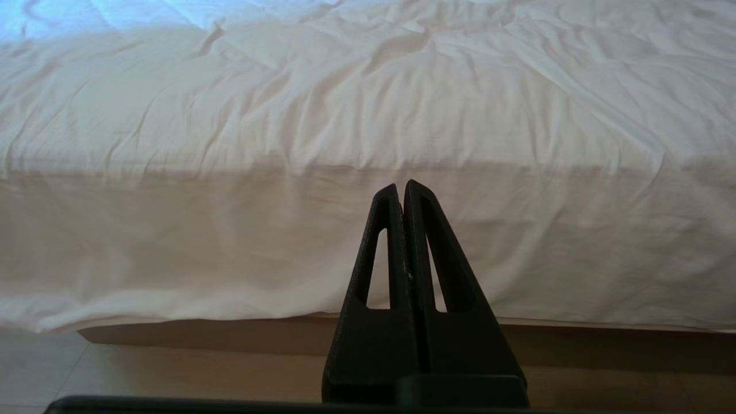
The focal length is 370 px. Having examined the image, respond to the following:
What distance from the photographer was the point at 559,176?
350 millimetres

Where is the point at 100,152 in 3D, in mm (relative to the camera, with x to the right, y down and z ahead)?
(-275, -61, 378)

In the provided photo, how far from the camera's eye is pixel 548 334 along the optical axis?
76.0 centimetres

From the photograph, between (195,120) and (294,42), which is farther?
(294,42)

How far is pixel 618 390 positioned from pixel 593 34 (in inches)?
26.08

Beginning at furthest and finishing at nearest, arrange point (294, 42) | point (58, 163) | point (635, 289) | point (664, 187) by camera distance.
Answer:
1. point (294, 42)
2. point (635, 289)
3. point (58, 163)
4. point (664, 187)

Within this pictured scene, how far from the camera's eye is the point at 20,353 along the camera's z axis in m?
0.80

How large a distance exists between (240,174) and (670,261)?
1.481ft

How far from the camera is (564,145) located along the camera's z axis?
352mm

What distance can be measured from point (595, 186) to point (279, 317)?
382mm

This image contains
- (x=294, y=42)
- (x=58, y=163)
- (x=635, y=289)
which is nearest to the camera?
(x=58, y=163)

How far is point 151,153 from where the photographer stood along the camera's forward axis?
1.219 ft

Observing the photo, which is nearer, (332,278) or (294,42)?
(332,278)

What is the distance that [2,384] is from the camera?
2.468ft

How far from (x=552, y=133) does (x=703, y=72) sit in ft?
0.67

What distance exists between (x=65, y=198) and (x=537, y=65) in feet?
1.80

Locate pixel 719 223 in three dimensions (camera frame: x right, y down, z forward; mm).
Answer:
(336, 12, 352)

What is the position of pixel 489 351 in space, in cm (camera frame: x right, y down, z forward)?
(2.4, 2.8, 7.3)

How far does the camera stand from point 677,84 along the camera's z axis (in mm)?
381

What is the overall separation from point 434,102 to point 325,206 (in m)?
0.15

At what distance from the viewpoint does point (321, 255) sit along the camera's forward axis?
0.42 meters

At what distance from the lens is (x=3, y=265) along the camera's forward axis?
0.49 m

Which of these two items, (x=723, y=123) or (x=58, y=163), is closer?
(x=723, y=123)
